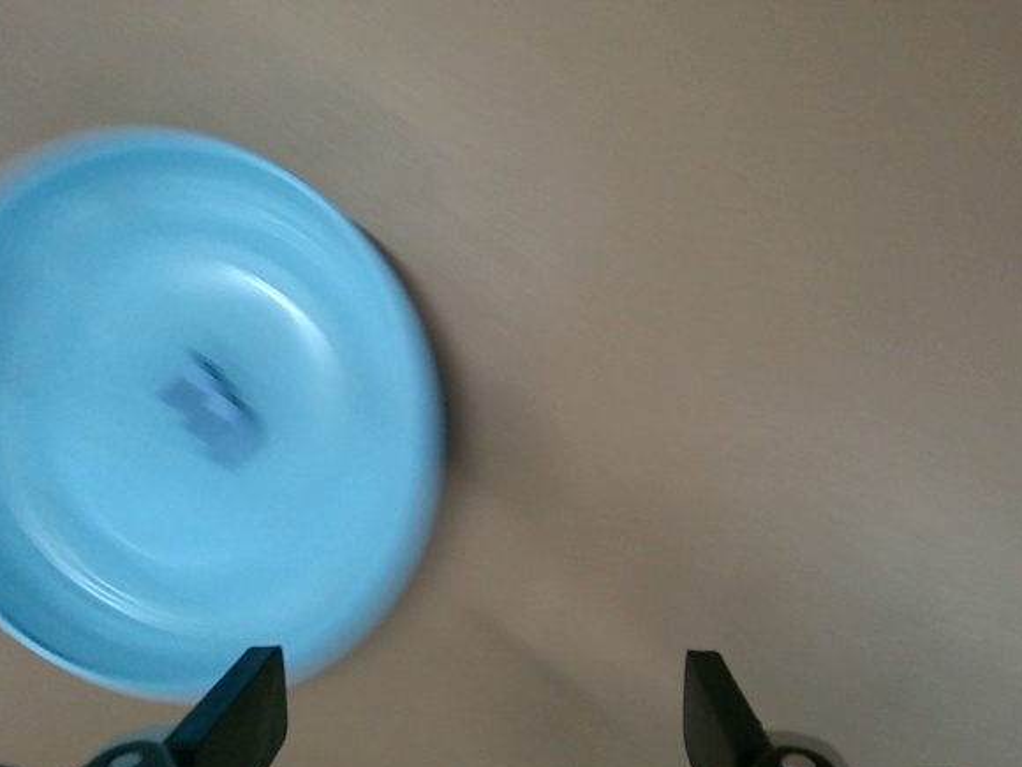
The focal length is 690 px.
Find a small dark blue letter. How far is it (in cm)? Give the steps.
Location: (214, 411)
Edge pixels: (182, 375), (248, 456)
Apparent size = sqrt((248 - 182)**2 + (456 - 375)**2) = 104 px
Physical size ~ 3.9 cm
Depth = focal length * physical size / apparent size = 690 * 3.9 / 104 = 25.9 cm
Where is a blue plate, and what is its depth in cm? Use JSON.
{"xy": [118, 531], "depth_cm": 26.5}
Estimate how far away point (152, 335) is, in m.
0.257
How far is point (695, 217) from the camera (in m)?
0.239
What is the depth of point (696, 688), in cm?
13.6
